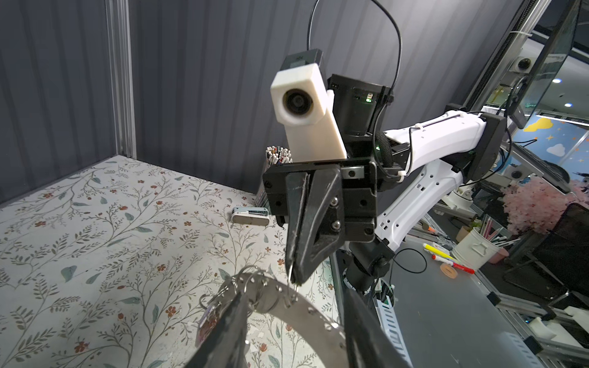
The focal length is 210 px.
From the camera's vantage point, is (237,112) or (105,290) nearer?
(105,290)

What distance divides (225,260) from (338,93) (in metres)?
0.402

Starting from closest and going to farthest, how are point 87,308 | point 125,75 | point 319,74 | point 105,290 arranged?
point 319,74 < point 87,308 < point 105,290 < point 125,75

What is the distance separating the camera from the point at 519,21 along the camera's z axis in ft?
1.736

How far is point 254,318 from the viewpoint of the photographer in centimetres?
37.9

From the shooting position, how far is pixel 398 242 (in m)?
0.436

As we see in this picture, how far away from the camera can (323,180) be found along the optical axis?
17.0cm

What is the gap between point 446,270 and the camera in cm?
67.6

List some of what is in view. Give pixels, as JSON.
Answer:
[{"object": "keyring", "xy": [263, 295]}]

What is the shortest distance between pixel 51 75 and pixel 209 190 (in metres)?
0.414

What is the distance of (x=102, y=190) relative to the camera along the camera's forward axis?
519 mm

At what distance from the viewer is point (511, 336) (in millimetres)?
530

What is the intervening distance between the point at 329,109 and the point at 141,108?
0.742 m

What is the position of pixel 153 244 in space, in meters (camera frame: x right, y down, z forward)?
(-0.301, 0.121, 0.441)

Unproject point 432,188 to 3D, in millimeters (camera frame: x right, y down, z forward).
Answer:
(278, 9, 417)

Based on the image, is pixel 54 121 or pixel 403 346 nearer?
pixel 403 346

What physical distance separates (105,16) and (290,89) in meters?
0.718

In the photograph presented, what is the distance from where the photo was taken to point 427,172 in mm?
432
